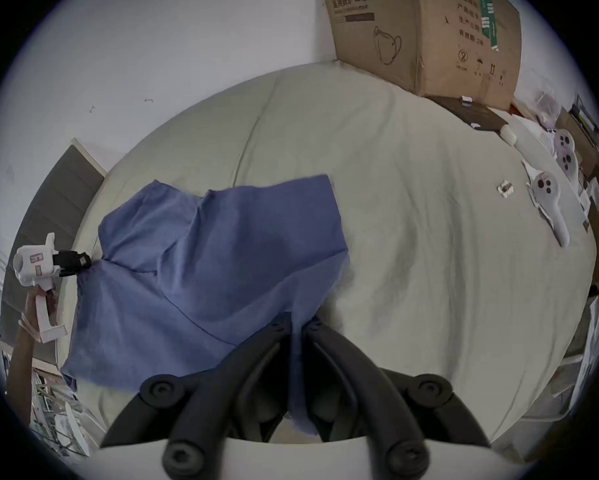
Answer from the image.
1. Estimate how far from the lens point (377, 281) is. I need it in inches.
5.8
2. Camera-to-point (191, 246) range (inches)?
7.3
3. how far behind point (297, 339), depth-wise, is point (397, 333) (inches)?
1.2
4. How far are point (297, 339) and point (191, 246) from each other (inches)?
6.3
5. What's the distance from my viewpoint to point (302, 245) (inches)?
6.8
